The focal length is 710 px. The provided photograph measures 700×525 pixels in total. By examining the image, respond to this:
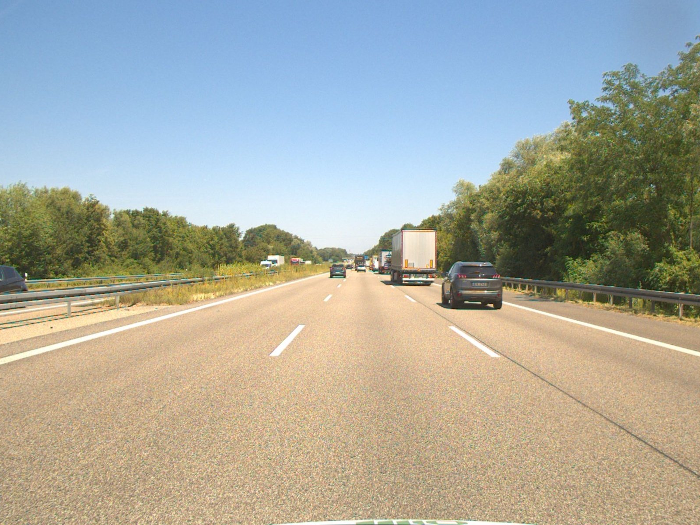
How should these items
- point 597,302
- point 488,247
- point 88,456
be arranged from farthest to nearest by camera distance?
point 488,247 > point 597,302 > point 88,456

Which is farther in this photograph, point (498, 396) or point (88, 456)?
point (498, 396)

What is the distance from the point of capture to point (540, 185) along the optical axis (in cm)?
4901

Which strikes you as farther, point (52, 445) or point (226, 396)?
point (226, 396)

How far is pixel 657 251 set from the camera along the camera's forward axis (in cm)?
3162

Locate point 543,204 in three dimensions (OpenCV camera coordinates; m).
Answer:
(13.24, -3.76, 48.02)

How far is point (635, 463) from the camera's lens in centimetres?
539

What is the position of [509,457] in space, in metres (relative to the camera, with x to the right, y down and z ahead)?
(1.27, 1.48, 5.61)

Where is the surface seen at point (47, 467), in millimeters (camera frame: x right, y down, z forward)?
(-2265, 1465, 5389)

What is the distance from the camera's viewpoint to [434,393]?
839 cm

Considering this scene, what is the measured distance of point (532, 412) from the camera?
23.7 feet

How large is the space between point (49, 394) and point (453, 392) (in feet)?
15.3

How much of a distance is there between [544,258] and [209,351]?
133 feet

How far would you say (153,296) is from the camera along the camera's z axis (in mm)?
25896

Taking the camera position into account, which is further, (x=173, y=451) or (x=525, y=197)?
(x=525, y=197)

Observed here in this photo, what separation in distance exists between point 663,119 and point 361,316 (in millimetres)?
16861

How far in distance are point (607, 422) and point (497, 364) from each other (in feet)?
13.2

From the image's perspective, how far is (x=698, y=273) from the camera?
30.5 metres

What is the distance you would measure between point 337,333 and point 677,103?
70.7 feet

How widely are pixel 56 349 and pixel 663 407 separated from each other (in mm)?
9774

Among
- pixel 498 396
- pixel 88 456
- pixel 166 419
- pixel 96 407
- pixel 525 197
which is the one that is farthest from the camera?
pixel 525 197

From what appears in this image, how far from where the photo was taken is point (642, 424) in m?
6.65

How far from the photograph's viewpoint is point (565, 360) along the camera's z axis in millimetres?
11268
